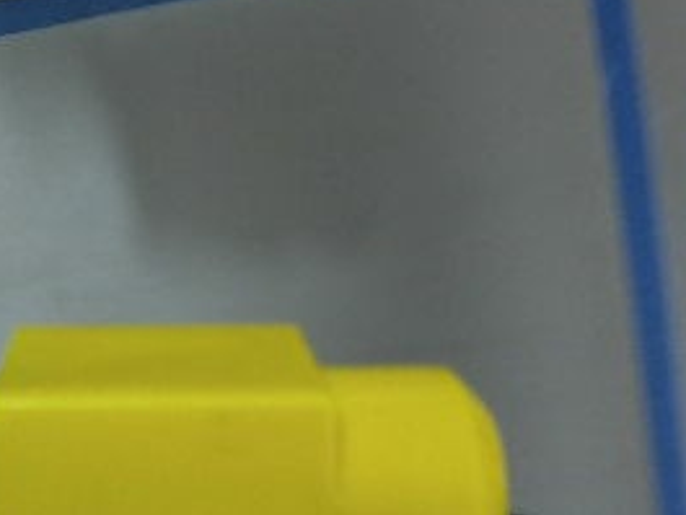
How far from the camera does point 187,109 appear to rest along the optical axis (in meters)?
0.310

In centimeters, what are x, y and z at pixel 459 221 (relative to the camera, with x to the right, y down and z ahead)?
(3.0, -1.0, 32.6)

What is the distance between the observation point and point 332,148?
1.040ft

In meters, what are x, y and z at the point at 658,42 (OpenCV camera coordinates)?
(0.081, -0.056, 0.323)

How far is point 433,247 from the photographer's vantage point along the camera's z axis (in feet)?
1.070

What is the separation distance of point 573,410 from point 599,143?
72 mm

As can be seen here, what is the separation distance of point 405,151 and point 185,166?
0.190 feet

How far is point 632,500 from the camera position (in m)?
0.348

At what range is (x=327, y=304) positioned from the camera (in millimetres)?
326

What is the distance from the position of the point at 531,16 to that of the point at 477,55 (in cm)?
1.7

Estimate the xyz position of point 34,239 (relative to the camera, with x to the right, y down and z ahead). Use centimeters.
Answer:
(-8.1, -0.4, 31.1)

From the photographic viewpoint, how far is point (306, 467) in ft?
0.405

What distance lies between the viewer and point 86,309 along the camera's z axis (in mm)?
317

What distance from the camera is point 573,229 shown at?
1.083ft

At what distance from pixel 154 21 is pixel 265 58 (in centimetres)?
3.0

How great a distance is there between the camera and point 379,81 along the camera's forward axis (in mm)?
315
